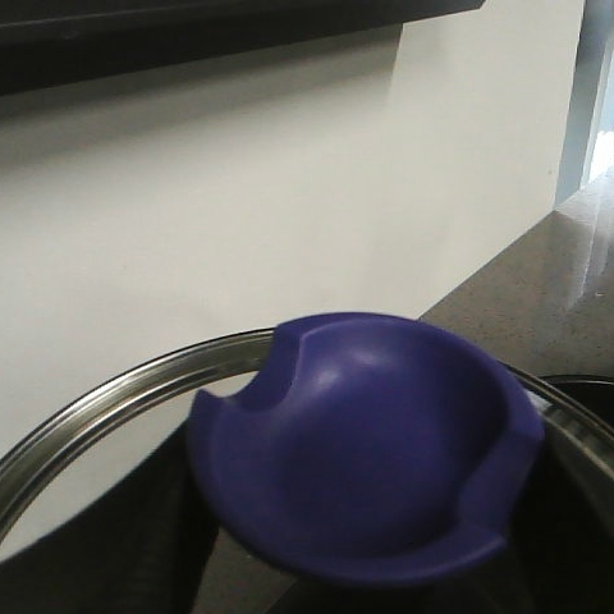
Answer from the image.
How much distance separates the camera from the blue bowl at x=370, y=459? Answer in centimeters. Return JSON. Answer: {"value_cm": 10.9}
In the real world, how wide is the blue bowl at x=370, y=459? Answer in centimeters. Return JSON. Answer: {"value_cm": 5.6}
